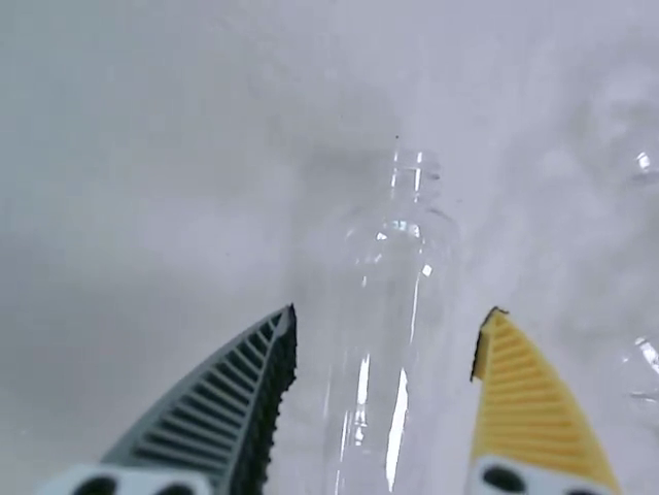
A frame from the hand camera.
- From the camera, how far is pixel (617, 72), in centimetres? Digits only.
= 15.4
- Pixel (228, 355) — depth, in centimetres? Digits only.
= 10.4
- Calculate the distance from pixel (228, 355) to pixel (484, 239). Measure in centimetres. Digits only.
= 10.1
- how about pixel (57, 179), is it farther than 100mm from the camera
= yes
